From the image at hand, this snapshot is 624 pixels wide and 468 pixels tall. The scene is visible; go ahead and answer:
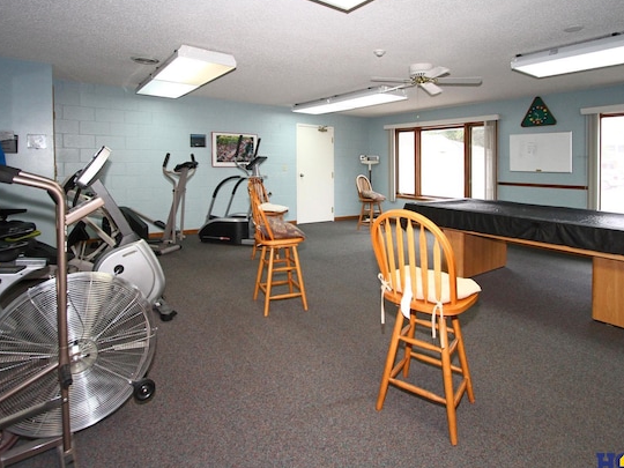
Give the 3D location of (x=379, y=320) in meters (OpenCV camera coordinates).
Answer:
(0.54, 0.69, 3.29)

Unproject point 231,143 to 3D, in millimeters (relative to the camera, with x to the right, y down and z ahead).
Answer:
(-1487, -1667, 7598)

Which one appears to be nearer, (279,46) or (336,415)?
(336,415)

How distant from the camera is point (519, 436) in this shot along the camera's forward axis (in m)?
1.87

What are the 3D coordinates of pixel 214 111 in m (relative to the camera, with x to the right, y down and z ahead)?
(-1.75, -2.19, 7.34)

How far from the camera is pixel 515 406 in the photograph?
2103mm

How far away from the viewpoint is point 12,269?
7.85ft

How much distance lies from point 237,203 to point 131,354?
19.5ft

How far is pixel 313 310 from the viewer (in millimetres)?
3523

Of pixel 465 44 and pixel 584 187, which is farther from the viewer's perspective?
pixel 584 187

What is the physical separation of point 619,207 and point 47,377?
7284mm

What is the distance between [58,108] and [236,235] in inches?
122

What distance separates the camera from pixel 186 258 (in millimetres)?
5583

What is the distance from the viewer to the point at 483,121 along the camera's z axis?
743 cm

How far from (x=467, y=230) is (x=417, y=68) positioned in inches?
66.9

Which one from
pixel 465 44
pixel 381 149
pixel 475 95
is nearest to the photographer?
pixel 465 44

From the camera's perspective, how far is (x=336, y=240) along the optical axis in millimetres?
6834

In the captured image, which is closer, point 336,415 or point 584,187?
point 336,415

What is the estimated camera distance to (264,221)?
326 centimetres

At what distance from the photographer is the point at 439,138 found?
8.42 m

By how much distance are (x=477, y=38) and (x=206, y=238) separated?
15.5ft

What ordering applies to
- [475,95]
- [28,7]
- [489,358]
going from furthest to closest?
[475,95], [28,7], [489,358]

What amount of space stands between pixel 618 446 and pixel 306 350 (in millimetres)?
1671
